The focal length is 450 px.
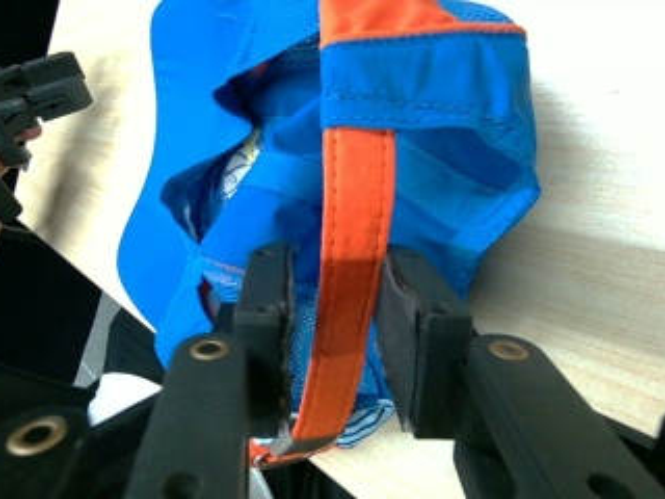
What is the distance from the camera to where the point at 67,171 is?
1.288 ft

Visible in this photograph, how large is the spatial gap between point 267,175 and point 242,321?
0.084 metres

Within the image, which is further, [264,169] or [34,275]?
[34,275]

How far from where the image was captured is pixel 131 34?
13.61 inches

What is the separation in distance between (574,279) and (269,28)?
0.458 ft

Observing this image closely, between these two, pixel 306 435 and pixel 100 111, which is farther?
pixel 100 111

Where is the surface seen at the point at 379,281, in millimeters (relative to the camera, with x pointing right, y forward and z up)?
(10, 97, -7)

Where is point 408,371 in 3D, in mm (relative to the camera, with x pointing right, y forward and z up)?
(13, 79, -21)

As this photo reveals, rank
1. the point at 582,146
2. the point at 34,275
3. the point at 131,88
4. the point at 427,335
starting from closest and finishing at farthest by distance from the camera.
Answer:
1. the point at 427,335
2. the point at 582,146
3. the point at 131,88
4. the point at 34,275

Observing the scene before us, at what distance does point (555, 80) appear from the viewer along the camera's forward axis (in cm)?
14.1

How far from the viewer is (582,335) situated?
128mm

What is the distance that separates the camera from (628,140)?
12.7 centimetres

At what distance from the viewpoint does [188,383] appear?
2.38 inches

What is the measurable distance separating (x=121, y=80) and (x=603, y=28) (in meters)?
0.330

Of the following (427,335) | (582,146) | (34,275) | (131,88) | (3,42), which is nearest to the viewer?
(427,335)

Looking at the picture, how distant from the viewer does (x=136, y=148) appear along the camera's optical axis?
0.312 meters

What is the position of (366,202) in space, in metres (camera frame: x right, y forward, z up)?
(0.007, 0.092, 0.009)

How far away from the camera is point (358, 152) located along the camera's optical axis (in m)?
0.090

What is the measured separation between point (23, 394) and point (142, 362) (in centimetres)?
17.9

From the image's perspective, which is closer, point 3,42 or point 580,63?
point 580,63

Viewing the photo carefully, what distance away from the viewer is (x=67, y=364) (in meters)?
1.296

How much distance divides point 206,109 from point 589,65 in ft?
0.576
